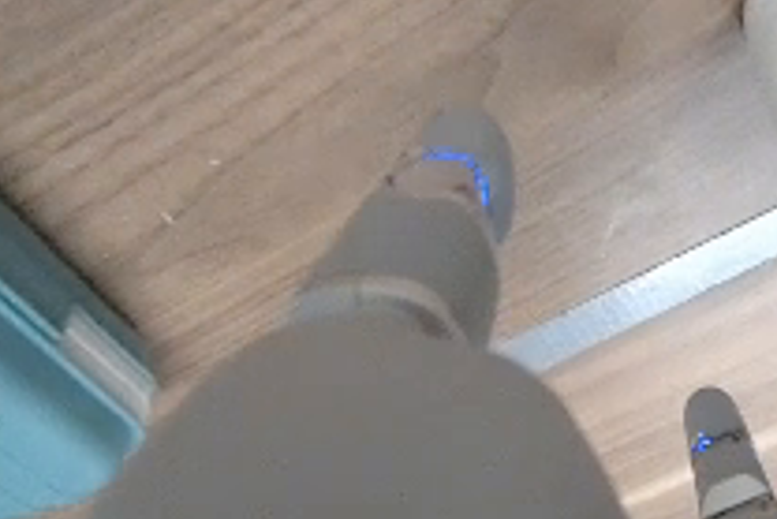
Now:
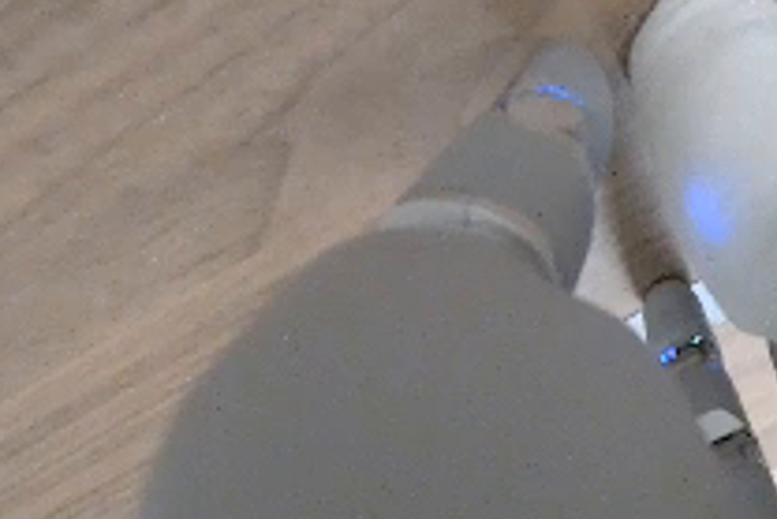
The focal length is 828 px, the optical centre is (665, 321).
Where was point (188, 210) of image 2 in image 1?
[421, 107]
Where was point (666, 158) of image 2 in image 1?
[771, 66]
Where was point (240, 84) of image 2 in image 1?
[471, 11]
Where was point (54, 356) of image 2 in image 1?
[311, 218]
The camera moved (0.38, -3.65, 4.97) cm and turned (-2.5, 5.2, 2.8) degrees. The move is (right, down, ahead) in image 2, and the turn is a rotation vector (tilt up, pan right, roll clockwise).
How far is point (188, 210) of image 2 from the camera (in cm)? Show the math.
In image 1: (421, 107)
Lens distortion: small, but non-square pixels can throw off triangulation
Depth by eye ≈ 15.1 cm
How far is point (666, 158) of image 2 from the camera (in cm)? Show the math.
In image 1: (771, 66)
Lens distortion: small, but non-square pixels can throw off triangulation
Depth by eye ≈ 13.1 cm
